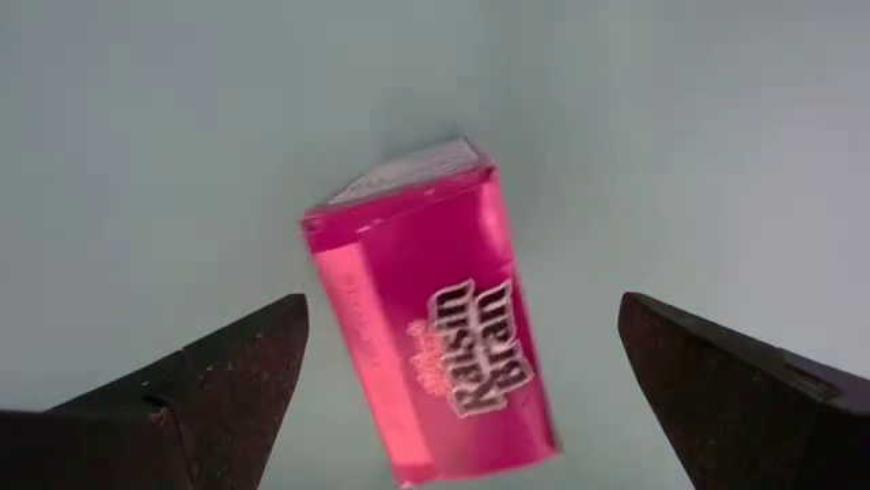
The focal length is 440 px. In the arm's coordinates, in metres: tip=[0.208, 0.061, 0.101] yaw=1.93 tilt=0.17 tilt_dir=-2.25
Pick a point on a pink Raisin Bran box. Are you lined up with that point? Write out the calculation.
Pink Raisin Bran box: pixel (435, 368)
Spot straight below the gripper: (477, 321)
Offset right in the image ≈ -0.009 m
Offset up in the image ≈ -0.007 m
Image right, in the arm's axes = (cos(yaw), sin(yaw)) = (cos(1.93), sin(1.93)) = (-0.352, 0.936)
Image up, in the arm's axes = (-sin(yaw), cos(yaw)) = (-0.936, -0.352)
Move = offset right · image right + offset up · image up = -0.009 · (-0.352, 0.936) + (-0.007) · (-0.936, -0.352) = (0.010, -0.006) m
New position = tip + move = (0.208, 0.061) + (0.010, -0.006) = (0.218, 0.055) m
Distance to move = √(0.010² + (-0.006)²) = 0.012 m
Lined up (within 0.02 m)? 0.012 < 0.02, so yes
